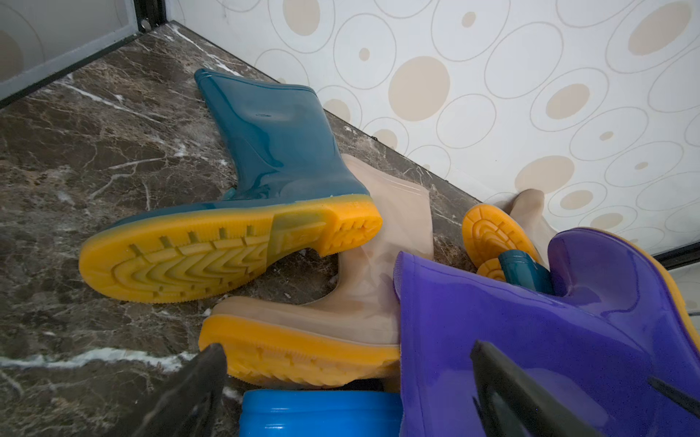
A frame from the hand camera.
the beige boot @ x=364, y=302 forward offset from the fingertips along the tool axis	105mm.
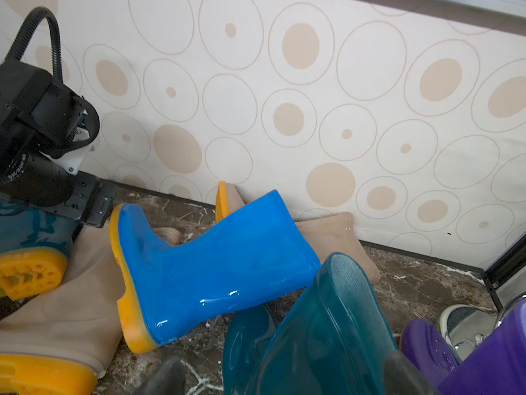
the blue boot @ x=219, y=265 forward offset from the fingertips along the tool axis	252mm.
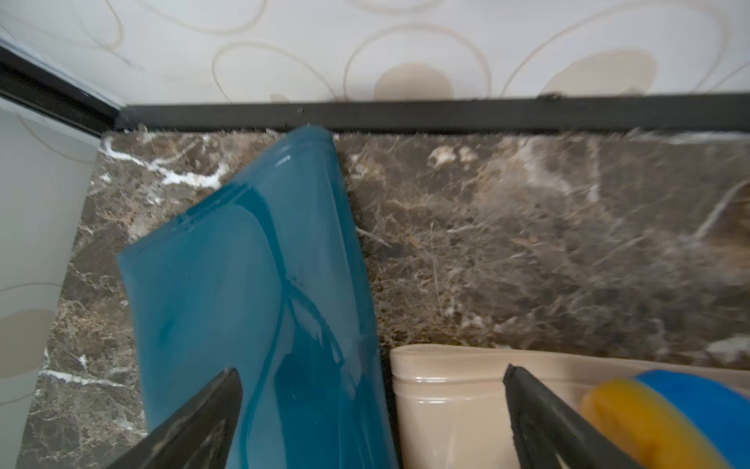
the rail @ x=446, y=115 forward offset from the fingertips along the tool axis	134mm.
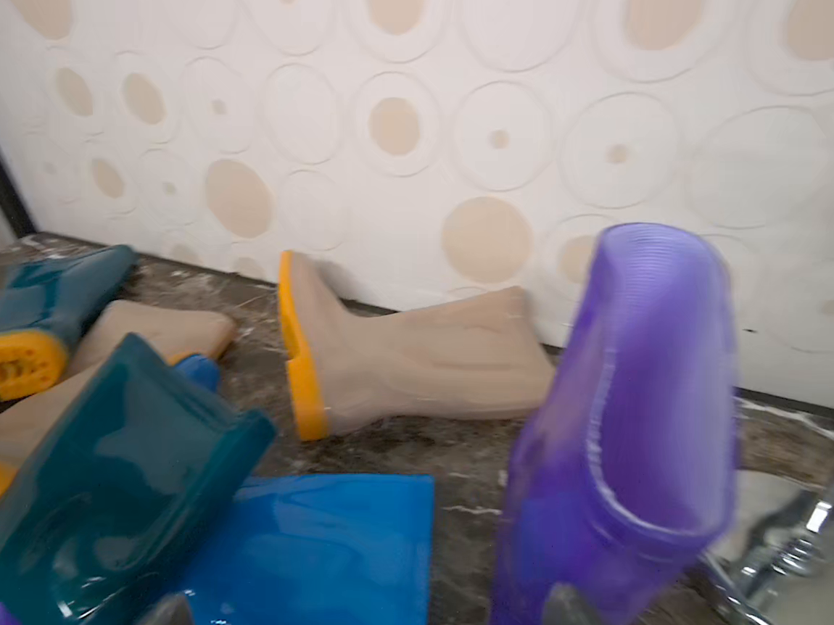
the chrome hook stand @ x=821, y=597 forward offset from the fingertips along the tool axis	178mm.
